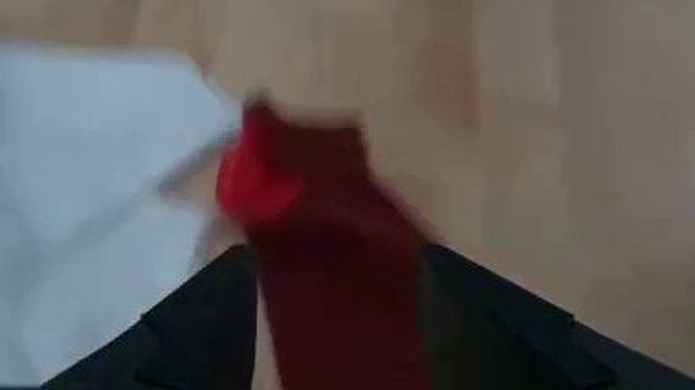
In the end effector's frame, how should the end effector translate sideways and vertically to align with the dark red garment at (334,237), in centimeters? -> right: 1.2 centimeters, down: 5.2 centimeters
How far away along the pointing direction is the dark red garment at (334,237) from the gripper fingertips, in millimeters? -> 115 millimeters
